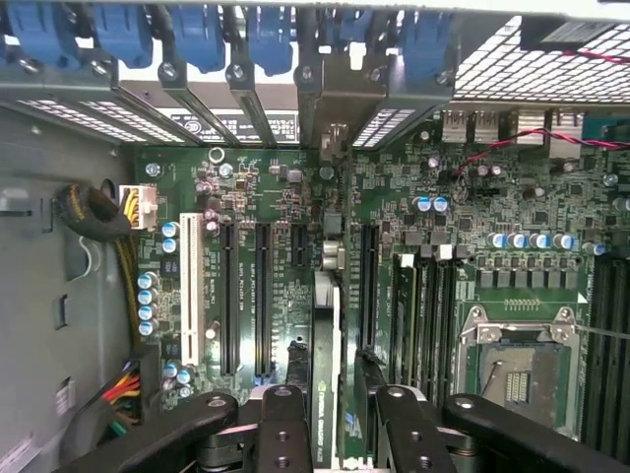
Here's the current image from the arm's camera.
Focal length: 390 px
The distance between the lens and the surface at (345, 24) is 0.10m.
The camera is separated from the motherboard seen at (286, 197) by 0.23m.
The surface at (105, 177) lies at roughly 0.20m from the camera.
